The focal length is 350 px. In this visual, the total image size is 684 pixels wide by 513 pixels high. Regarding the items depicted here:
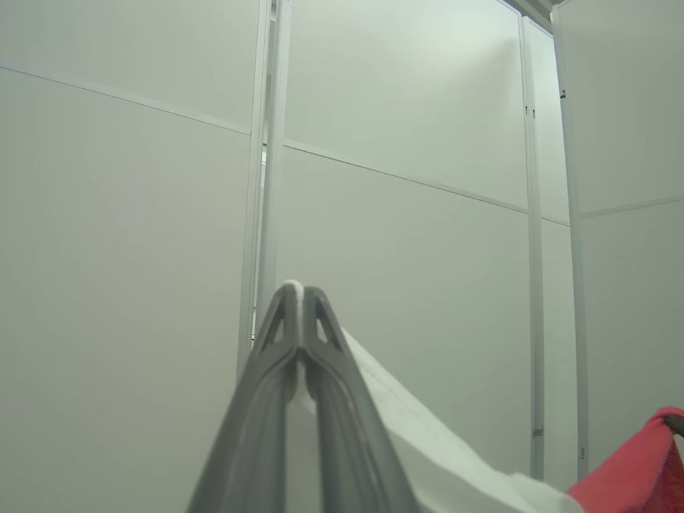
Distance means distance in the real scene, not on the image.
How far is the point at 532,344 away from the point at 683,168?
25.70 inches

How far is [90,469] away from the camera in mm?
506

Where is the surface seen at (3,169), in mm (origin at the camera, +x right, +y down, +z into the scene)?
(-541, -141, 496)

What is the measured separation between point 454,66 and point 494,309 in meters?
0.771

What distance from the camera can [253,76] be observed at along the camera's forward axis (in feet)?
2.551

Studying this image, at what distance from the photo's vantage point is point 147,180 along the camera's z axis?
625 mm

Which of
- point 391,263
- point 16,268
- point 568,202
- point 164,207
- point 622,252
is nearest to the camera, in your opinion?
point 16,268

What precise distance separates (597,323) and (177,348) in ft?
3.940

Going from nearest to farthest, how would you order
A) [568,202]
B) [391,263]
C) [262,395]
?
1. [262,395]
2. [391,263]
3. [568,202]

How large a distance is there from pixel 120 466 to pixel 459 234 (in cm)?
101.8

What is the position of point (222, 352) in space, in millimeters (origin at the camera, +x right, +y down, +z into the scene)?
(-236, 191, 667)

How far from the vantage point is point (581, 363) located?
3.744ft

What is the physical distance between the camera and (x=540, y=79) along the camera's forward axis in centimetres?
135.3

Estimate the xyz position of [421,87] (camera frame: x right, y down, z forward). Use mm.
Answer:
(226, -483, 1044)

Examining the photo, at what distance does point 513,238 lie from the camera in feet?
4.114

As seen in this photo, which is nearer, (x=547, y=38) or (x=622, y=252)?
(x=622, y=252)

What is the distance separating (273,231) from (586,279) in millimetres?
1014

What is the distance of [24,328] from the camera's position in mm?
484

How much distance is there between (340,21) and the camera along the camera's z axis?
915 mm

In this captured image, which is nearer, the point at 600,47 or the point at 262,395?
the point at 262,395

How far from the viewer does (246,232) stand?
2.388 feet

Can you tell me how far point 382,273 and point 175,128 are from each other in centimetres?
58.3

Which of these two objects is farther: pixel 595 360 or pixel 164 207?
pixel 595 360
